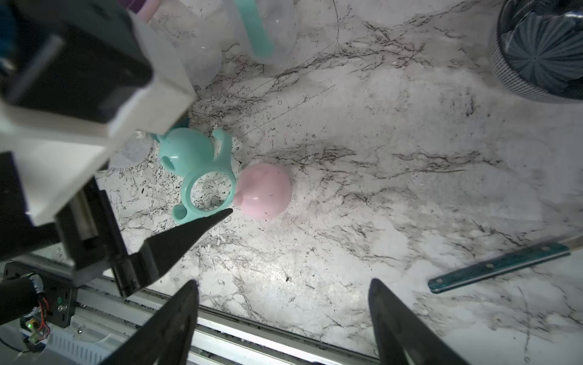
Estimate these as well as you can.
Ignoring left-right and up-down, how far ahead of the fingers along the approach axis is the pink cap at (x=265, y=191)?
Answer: Around 13.3 centimetres.
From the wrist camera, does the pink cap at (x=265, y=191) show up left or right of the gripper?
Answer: Left.
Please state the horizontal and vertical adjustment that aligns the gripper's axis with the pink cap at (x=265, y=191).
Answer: 2.2 centimetres left; 2.7 centimetres down.
